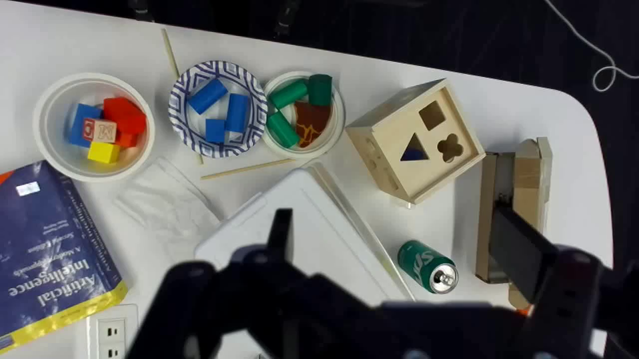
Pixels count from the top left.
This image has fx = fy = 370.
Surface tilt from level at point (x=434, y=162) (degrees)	5 deg
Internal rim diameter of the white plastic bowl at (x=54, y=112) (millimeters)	140 mm
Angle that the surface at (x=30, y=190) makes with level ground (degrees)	1 deg
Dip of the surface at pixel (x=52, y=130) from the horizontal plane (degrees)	70 deg
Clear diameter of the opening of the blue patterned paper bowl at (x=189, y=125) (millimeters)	138 mm
